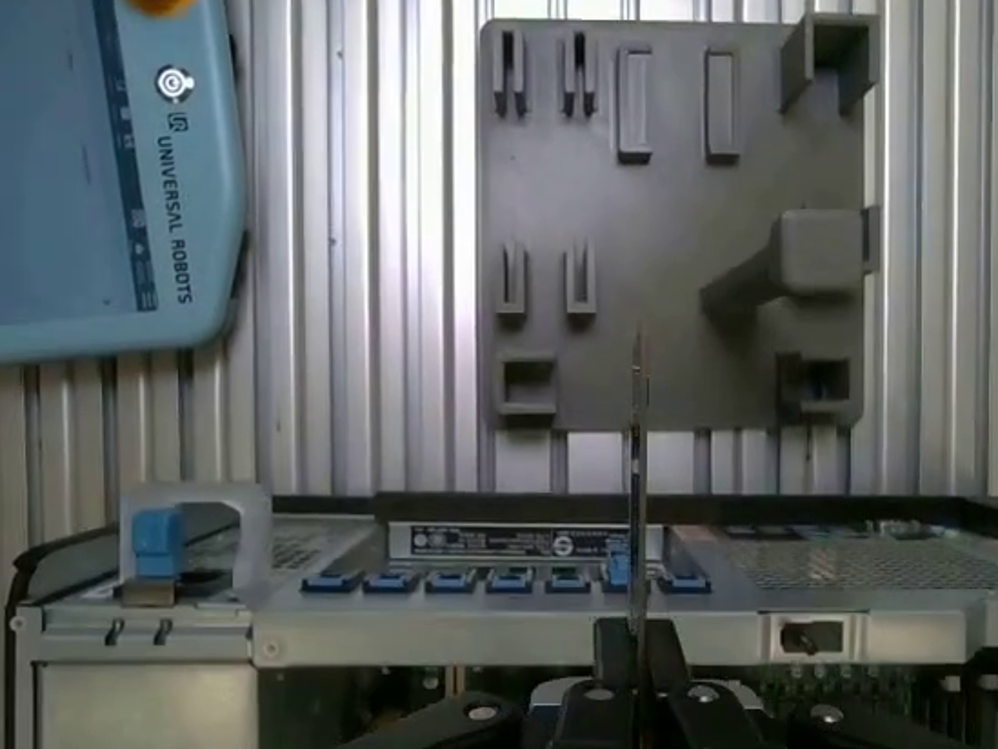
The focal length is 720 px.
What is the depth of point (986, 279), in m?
0.40
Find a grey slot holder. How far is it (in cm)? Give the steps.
Location: (657, 180)
Edge pixels: (678, 24), (678, 429)
Span in pixels = 429 - 24 = 405 px
Physical span ~ 21.7 cm
Distance = focal length * physical span / span in pixels = 720 * 21.7 / 405 = 38.6 cm
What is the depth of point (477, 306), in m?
0.39
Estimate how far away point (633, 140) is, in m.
0.37
